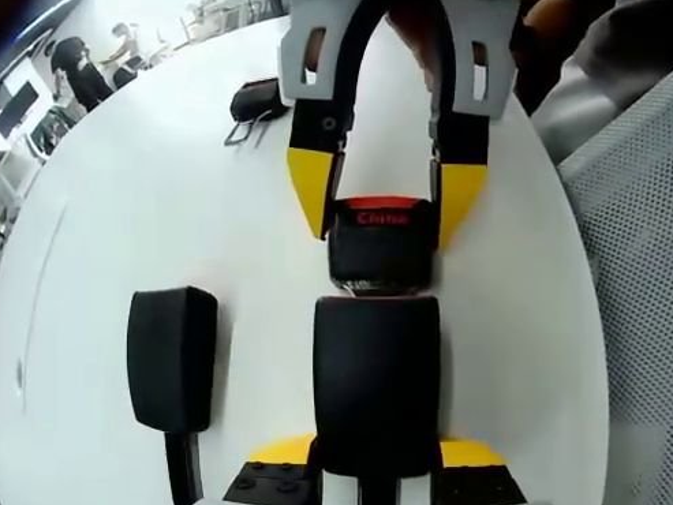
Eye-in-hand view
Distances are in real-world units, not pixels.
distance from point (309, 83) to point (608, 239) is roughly 20.5 centimeters
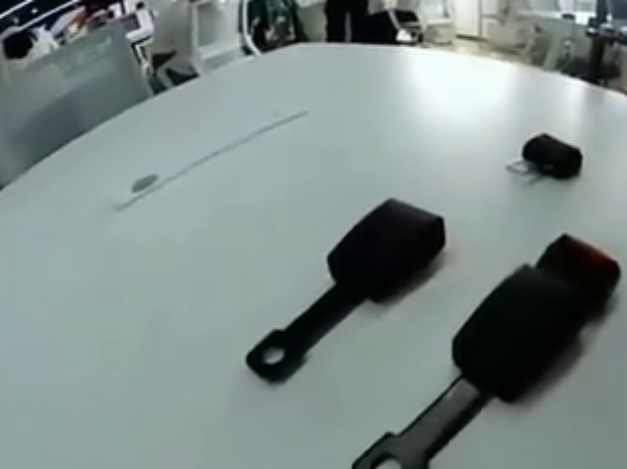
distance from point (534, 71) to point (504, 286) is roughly 66.0 centimeters
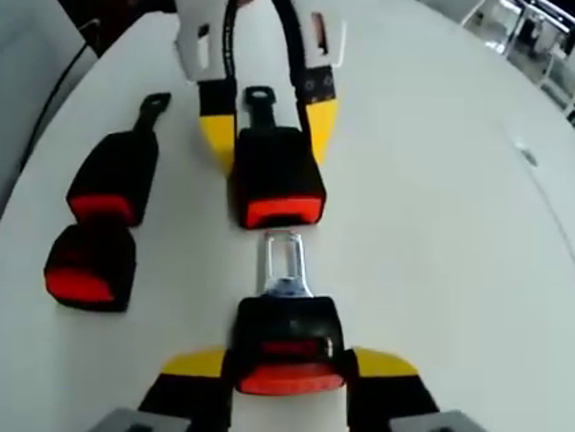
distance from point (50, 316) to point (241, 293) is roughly 12.6 centimeters
